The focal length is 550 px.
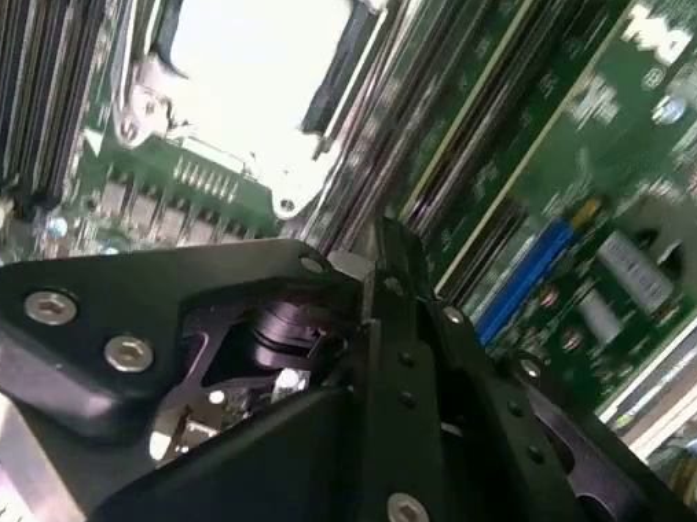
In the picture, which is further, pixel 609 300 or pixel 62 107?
pixel 62 107

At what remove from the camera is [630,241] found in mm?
151

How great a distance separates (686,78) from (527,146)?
2.34 inches

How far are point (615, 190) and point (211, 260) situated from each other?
0.466ft

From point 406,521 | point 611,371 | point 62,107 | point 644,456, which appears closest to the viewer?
point 406,521

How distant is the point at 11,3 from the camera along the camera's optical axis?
0.16 m

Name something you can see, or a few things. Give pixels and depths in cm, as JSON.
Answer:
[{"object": "square CPU socket", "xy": [257, 36], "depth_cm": 15.6}]

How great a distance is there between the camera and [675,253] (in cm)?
13.8

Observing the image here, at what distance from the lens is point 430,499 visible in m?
0.07

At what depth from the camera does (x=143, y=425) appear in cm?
6.9

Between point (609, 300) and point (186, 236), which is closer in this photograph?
point (609, 300)

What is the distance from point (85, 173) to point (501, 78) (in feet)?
0.45

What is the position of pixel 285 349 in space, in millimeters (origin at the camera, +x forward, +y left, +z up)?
(111, 13, -18)

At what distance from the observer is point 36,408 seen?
0.07 meters

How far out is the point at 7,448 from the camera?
69mm

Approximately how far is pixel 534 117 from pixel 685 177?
0.217ft

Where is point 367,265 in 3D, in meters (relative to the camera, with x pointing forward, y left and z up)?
(0.136, -0.005, -0.001)

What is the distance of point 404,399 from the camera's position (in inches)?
3.31
